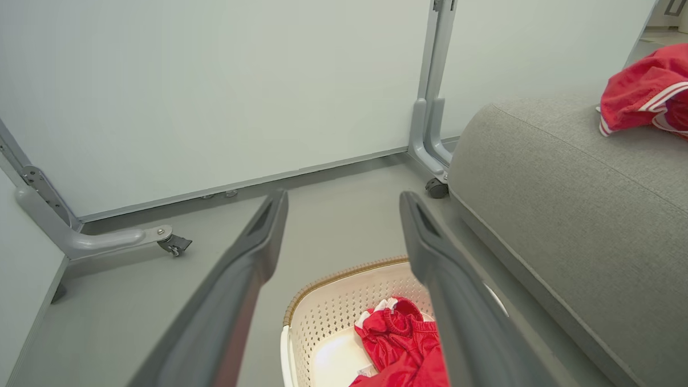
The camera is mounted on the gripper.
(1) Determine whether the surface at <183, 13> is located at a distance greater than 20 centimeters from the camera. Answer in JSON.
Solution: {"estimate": true}
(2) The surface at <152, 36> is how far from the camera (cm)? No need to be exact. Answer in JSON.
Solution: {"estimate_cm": 50}
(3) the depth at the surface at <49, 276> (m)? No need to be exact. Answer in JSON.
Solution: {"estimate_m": 0.50}
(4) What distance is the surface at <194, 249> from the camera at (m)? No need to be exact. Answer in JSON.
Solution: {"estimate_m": 0.68}
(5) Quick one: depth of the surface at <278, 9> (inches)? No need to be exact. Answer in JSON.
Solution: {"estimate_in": 22}
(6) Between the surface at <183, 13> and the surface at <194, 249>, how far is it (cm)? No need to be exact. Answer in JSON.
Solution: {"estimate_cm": 52}
